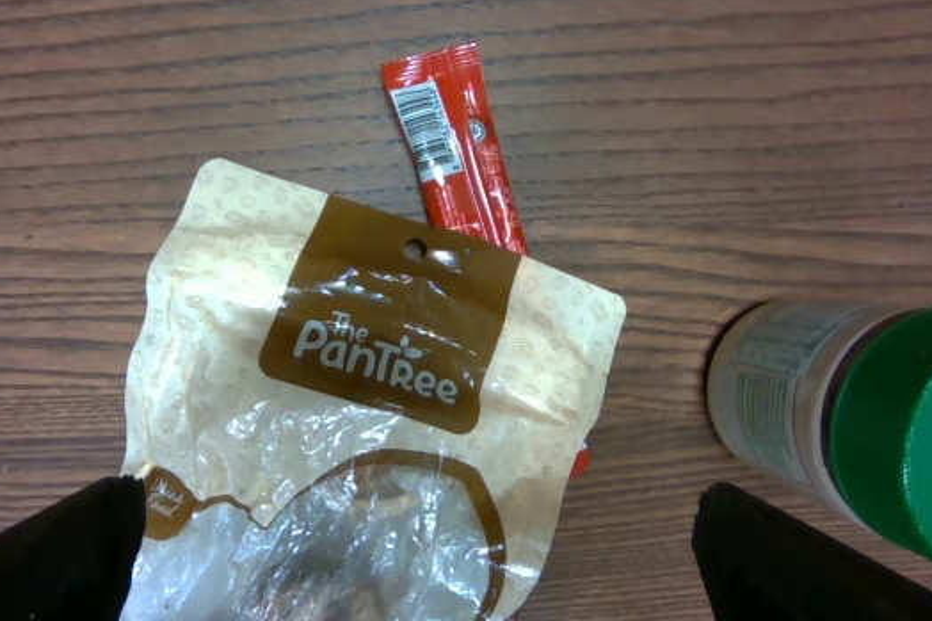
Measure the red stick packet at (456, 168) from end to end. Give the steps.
Real span ≈ 6.4 cm
Edges: (427, 52), (473, 234)
Apparent span = √((473 - 427)² + (234 - 52)²) = 188 px
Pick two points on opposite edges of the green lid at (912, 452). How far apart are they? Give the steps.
Real span ≈ 5.8 cm
Edges: (912, 314), (912, 548)
Apparent span = 548 - 314 = 234 px
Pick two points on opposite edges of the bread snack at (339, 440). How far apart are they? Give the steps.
Real span ≈ 14.5 cm
Edges: (128, 374), (557, 508)
Apparent span = √((557 - 128)² + (508 - 374)²) = 449 px
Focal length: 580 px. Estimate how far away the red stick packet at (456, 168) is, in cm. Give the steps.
Distance from the camera = focal length · real span / apparent span = 580 · 6.4 / 188 = 19.7 cm
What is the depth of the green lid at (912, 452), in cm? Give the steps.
Distance from the camera = focal length · real span / apparent span = 580 · 5.8 / 234 = 14.4 cm
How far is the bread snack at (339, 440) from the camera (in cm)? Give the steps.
Distance from the camera = focal length · real span / apparent span = 580 · 14.5 / 449 = 18.7 cm
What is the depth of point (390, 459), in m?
0.176
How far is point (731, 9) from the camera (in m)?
0.208
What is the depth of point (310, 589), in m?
0.184
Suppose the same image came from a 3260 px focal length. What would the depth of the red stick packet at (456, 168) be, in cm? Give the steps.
Distance from the camera = focal length · real span / apparent span = 3260 · 6.4 / 188 = 111.0 cm
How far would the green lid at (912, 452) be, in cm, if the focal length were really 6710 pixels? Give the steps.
Distance from the camera = focal length · real span / apparent span = 6710 · 5.8 / 234 = 166.3 cm
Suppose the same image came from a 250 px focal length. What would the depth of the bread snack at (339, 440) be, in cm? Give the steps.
Distance from the camera = focal length · real span / apparent span = 250 · 14.5 / 449 = 8.1 cm
